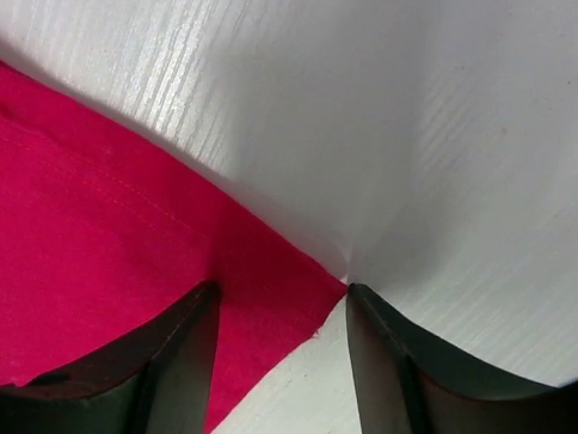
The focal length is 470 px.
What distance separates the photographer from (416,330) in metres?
0.10

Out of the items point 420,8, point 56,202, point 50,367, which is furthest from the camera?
point 50,367

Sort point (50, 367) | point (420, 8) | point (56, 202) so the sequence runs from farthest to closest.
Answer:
point (50, 367) > point (56, 202) > point (420, 8)

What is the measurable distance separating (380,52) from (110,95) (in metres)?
0.07

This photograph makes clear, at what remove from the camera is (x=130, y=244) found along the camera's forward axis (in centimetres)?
14.1

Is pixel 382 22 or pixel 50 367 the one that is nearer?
pixel 382 22

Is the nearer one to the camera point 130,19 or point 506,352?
point 130,19

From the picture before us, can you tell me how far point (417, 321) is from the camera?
0.15 meters

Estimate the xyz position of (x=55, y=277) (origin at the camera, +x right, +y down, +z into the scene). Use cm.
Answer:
(-7.5, 2.0, 14.8)

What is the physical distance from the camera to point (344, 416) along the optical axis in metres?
0.17

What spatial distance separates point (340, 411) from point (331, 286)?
2.24 inches

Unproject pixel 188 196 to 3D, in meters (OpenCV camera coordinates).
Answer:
(-0.029, -0.006, 0.133)

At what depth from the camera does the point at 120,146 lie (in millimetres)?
128

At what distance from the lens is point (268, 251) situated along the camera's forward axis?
5.54 inches

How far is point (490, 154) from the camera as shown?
0.12 metres

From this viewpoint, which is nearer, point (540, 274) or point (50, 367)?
point (540, 274)

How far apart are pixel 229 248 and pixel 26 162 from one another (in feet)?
0.20

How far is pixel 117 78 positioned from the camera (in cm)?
12.0

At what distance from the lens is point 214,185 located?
0.433 feet

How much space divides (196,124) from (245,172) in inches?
0.72

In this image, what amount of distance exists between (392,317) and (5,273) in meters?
0.12

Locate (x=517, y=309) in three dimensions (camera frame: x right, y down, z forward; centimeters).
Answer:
(7.2, 2.9, 14.7)

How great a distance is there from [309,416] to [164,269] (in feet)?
0.26
